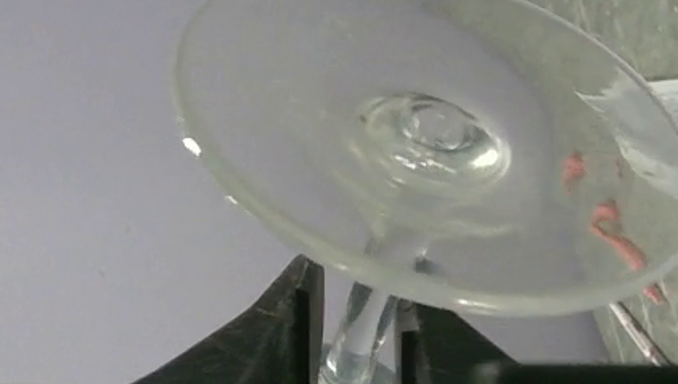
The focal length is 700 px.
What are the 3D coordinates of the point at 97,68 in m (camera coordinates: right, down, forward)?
(-0.255, -0.131, 0.759)

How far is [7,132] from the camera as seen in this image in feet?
2.47

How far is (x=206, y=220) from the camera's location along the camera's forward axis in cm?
73.0

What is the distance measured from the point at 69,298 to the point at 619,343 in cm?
54.2

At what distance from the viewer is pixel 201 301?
71.8 centimetres

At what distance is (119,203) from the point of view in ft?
2.42

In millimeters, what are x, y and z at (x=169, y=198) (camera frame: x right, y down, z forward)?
(-174, 7, 735)

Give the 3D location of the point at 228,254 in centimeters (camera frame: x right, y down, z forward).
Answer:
(-11.1, 6.4, 72.4)

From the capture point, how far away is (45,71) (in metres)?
0.76

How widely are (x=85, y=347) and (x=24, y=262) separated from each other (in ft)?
0.35

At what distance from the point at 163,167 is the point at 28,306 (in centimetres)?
19.3

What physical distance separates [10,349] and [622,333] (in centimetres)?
59.5

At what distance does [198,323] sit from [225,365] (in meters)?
0.65

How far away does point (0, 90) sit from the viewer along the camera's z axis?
76.0 centimetres

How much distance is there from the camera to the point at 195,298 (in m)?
0.72

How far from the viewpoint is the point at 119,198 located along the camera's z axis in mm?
737

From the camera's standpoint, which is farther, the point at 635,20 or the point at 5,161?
the point at 5,161

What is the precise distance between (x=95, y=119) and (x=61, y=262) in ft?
0.50

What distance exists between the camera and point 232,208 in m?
0.73
